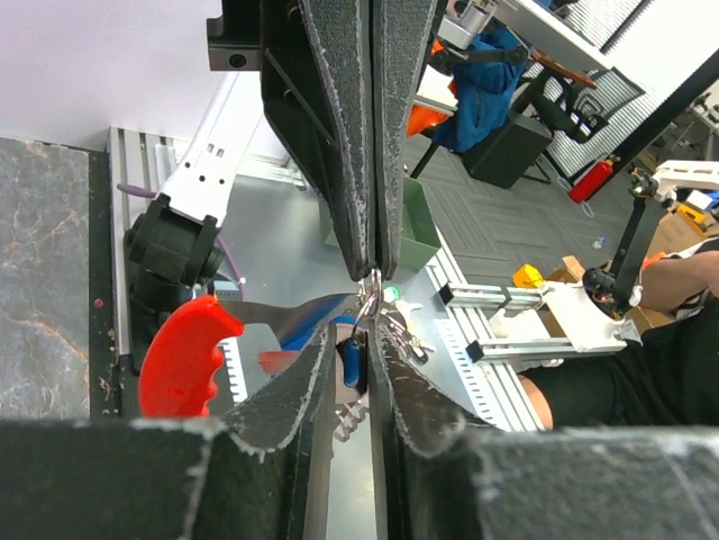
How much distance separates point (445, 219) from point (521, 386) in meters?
1.926

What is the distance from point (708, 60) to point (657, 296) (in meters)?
3.477

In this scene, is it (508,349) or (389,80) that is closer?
(389,80)

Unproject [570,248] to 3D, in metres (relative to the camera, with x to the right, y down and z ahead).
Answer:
(1.395, -0.144, 3.215)

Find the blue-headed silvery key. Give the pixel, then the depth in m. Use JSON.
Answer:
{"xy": [353, 362], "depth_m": 0.137}

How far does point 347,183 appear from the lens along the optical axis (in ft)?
0.435

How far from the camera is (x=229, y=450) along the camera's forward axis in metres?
0.037

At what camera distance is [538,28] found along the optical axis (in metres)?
0.817

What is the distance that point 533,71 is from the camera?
3.508 m

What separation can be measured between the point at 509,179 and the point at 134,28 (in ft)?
9.914

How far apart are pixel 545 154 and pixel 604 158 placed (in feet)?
1.583

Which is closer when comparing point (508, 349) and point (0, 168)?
point (0, 168)

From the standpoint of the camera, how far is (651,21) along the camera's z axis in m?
3.627

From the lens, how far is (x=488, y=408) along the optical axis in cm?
71.4

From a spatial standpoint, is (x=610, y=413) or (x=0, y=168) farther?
(x=610, y=413)

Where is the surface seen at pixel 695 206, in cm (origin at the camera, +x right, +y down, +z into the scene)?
(251.6, -47.4, 360.9)

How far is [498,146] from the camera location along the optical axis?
120.10 inches

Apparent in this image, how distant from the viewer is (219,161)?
464 millimetres

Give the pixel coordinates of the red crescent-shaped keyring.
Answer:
(182, 356)
